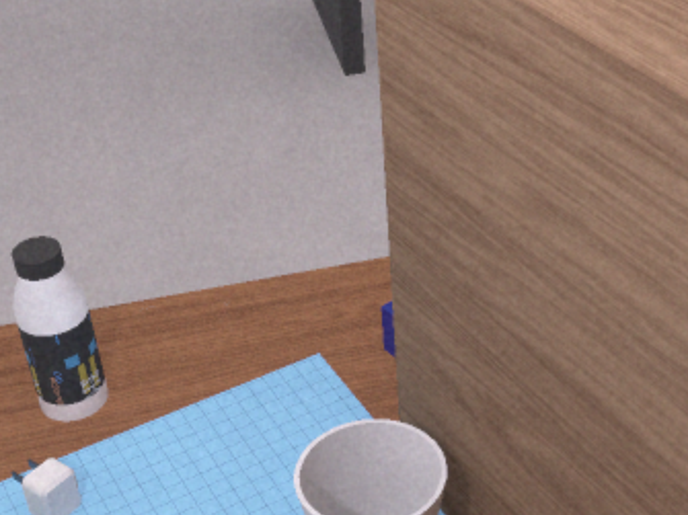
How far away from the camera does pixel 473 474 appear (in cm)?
77.5

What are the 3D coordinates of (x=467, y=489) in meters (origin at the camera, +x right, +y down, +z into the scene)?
(0.073, 0.138, 0.791)

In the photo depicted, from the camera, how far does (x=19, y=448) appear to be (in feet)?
2.993

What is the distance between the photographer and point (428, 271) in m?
0.728

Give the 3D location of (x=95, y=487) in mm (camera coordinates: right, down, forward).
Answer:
(-158, 147, 878)

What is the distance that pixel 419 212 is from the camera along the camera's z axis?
2.330 ft

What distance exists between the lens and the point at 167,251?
230.5cm

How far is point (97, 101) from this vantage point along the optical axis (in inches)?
107.31

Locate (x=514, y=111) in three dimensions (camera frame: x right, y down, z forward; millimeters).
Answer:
(76, -65, 593)

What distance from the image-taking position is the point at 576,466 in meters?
0.664

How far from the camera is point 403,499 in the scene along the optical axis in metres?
0.814

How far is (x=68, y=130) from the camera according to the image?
2.643 m
